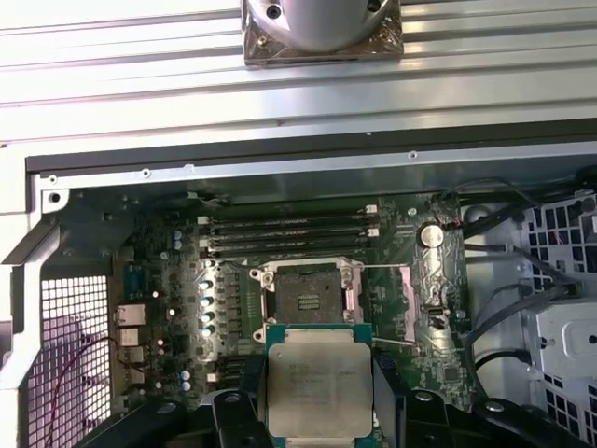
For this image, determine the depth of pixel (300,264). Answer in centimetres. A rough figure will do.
33cm
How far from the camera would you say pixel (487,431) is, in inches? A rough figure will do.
4in
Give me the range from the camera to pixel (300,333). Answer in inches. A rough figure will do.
6in
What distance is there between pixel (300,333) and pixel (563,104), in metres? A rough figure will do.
0.36m
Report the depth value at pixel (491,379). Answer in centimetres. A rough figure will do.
34cm
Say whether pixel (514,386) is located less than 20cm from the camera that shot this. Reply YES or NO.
NO
